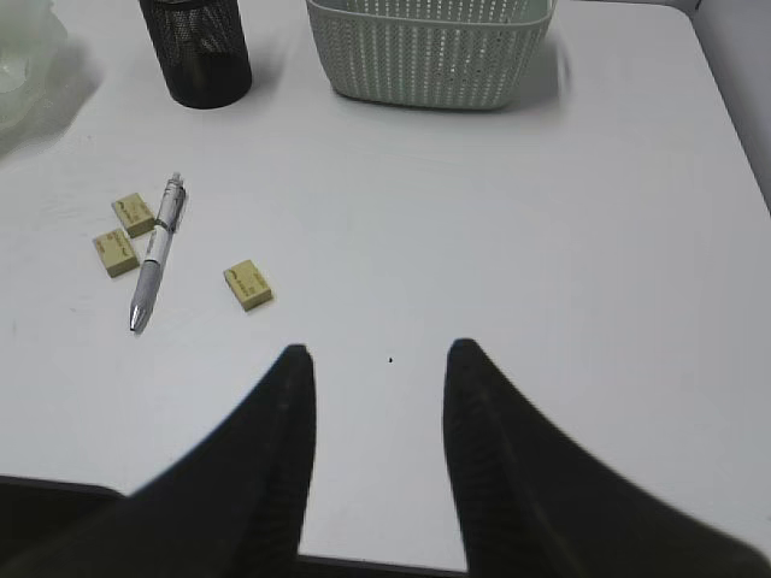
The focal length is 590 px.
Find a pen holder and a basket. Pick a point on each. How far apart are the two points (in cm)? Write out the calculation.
Pen holder: pixel (196, 35), depth ~ 47.3 cm
Basket: pixel (413, 53), depth ~ 46.5 cm
Gap in the image plane ~ 17.3 cm
Depth gap = 47.3 - 46.5 = 0.8 cm
Total distance = sqrt(gap in the image plane**2 + depth gap**2) = sqrt(17.3**2 + 0.8**2) = 17.3 cm
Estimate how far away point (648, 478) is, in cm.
32.7
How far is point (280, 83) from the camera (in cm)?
54.0
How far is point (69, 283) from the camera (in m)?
0.403
